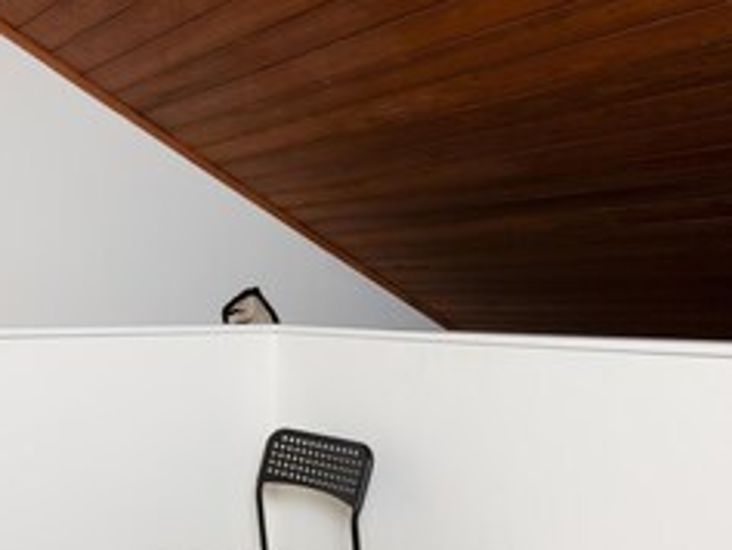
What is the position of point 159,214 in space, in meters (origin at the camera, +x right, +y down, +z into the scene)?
(-0.79, -0.22, 2.97)

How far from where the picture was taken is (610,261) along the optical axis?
2.96 m

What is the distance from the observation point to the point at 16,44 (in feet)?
8.54

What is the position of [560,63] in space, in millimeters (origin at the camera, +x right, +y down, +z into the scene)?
(440, -492, 2048)

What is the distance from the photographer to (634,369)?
1627 mm

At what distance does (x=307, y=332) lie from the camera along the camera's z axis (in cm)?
228

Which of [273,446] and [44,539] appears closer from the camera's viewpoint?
[44,539]

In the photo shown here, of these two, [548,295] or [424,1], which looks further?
[548,295]

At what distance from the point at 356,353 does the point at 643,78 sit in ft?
3.08

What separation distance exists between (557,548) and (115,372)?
113 centimetres

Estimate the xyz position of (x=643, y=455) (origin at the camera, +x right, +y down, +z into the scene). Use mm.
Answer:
(513, 350, 1602)

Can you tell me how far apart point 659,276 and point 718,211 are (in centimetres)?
50

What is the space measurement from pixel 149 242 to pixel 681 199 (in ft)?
5.76

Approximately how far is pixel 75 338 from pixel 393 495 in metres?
0.89

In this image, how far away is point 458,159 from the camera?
2.59 metres

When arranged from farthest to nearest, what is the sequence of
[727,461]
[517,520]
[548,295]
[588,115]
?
1. [548,295]
2. [588,115]
3. [517,520]
4. [727,461]

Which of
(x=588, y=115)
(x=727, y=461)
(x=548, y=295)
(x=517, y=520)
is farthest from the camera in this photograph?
(x=548, y=295)

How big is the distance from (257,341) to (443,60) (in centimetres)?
91

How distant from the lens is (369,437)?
2.09 meters

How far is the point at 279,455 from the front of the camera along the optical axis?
220 cm

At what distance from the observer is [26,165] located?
2632 millimetres

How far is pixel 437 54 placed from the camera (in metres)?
2.13
